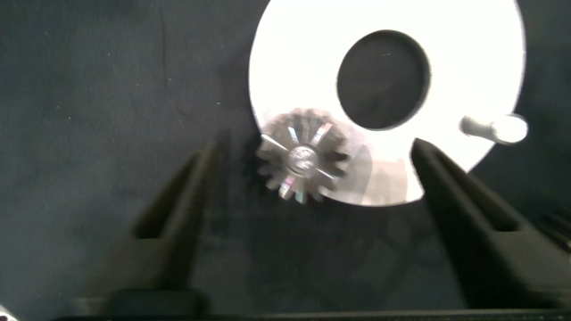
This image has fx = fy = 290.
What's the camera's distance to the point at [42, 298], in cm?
About 19.9 centimetres.
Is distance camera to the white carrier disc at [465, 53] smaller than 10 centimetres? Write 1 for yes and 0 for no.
0
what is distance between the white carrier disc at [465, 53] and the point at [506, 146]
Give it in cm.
Around 6.1 centimetres, point to point.
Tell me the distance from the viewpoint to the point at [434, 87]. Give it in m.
Close to 0.146 metres.
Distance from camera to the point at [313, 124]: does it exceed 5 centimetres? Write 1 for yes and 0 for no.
1
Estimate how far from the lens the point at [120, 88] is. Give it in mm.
Roughly 157 millimetres.
